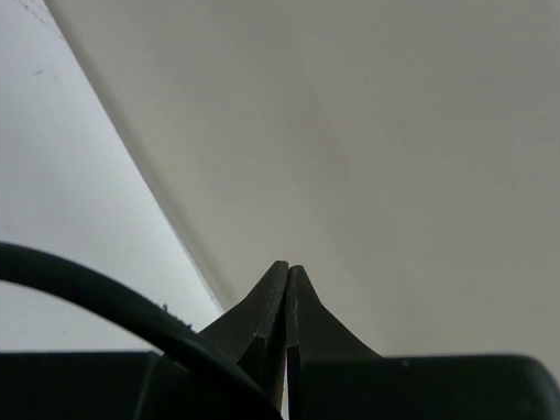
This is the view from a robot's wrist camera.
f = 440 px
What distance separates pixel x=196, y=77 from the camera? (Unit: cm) 56.0 cm
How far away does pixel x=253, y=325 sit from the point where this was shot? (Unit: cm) 9.2 cm
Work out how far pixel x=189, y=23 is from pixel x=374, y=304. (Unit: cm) 42.2 cm
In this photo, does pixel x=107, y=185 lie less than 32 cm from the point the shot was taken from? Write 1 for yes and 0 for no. 0
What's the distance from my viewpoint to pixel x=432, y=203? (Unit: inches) 19.0 in
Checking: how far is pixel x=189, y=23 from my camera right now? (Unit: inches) 21.1 in
